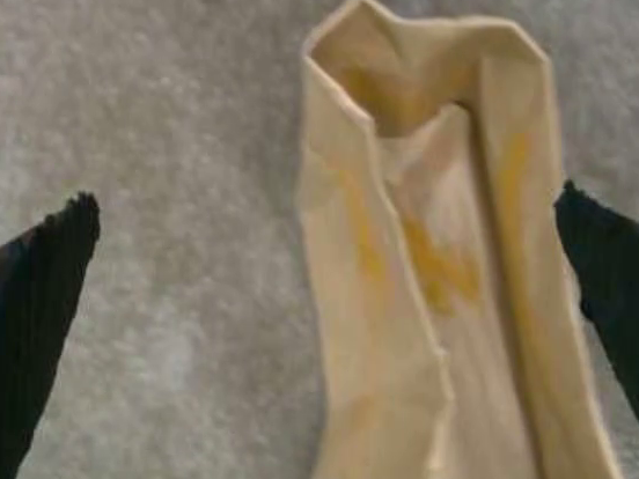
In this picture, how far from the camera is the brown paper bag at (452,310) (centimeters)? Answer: It's roughly 26 cm from the lens.
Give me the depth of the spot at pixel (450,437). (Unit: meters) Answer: Close to 0.25 m.
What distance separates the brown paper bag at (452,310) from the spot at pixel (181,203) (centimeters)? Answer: Close to 14 cm.
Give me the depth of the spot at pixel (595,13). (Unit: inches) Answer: I'd estimate 11 in.
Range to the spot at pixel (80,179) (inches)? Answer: It's roughly 12 in from the lens.
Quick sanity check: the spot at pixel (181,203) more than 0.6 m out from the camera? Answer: no
